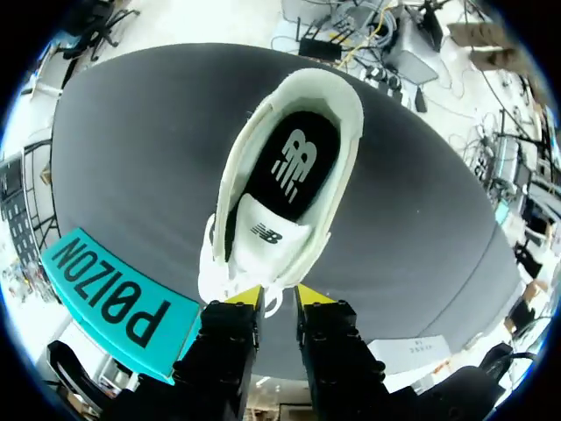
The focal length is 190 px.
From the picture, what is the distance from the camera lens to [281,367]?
369mm

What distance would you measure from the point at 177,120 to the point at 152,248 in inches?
7.85

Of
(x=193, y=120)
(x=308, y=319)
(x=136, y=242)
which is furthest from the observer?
(x=136, y=242)

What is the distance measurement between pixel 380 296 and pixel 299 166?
25.8 centimetres

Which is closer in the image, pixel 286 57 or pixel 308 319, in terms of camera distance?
pixel 308 319

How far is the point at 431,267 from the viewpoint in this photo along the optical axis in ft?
0.778

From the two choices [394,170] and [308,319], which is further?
[394,170]

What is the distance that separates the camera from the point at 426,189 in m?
0.192

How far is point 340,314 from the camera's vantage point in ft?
0.260

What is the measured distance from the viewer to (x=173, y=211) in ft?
0.717

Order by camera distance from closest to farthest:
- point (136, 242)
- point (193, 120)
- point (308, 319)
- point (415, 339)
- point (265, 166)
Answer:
point (308, 319) → point (265, 166) → point (193, 120) → point (136, 242) → point (415, 339)

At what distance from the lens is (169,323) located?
220 mm

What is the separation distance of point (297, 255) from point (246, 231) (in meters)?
0.040

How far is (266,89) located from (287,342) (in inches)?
16.64

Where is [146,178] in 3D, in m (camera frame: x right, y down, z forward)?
(-0.185, -0.051, 0.203)

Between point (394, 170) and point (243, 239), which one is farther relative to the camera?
point (394, 170)

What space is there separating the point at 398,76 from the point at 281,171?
3.174ft

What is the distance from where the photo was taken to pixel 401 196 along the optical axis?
198 millimetres

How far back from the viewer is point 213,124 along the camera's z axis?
178 millimetres

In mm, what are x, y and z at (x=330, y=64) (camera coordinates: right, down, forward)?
(224, -691, 617)

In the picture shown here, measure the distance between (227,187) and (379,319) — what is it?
0.360 m

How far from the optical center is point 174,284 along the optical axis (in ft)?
0.885

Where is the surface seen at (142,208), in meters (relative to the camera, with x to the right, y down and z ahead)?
(-0.206, -0.010, 0.219)
